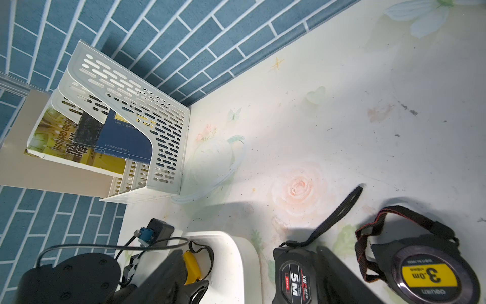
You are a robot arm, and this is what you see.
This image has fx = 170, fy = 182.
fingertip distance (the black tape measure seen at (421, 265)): 6.9 in
